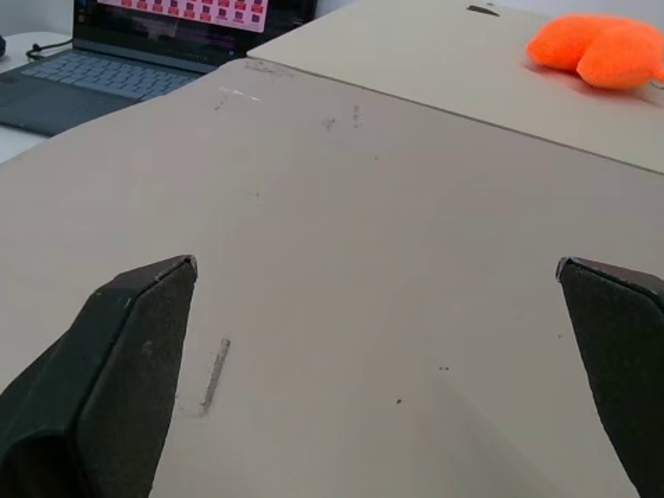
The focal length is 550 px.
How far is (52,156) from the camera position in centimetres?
22.6

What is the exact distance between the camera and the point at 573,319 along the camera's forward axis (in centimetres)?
9.8

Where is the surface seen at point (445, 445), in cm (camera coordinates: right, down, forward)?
(2.8, 4.9, 13.7)

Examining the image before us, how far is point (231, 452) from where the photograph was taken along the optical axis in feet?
0.414

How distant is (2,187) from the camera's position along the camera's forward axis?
0.659ft

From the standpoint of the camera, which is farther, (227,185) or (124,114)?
(124,114)

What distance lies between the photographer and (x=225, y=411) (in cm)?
13.7

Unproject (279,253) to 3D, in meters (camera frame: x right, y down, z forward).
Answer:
(-0.018, 0.002, 0.193)

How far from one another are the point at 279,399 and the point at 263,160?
0.136 m

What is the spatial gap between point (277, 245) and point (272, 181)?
49 mm

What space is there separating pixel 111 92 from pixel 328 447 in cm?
61.2

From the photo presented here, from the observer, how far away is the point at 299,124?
0.292 meters

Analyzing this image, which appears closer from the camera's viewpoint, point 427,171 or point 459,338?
point 459,338

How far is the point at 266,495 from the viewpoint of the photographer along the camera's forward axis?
0.118 meters

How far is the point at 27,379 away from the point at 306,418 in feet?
0.278

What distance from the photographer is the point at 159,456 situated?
0.083 m

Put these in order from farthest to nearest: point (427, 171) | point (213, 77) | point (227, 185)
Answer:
point (213, 77) → point (427, 171) → point (227, 185)

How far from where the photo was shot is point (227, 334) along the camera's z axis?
15.8 centimetres

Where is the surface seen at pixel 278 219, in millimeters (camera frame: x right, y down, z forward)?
(-20, -12, 213)

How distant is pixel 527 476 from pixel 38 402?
110 millimetres

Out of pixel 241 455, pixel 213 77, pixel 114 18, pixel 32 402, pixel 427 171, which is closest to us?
pixel 32 402

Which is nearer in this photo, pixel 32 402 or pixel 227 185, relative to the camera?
pixel 32 402

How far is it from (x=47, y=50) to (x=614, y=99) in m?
0.687
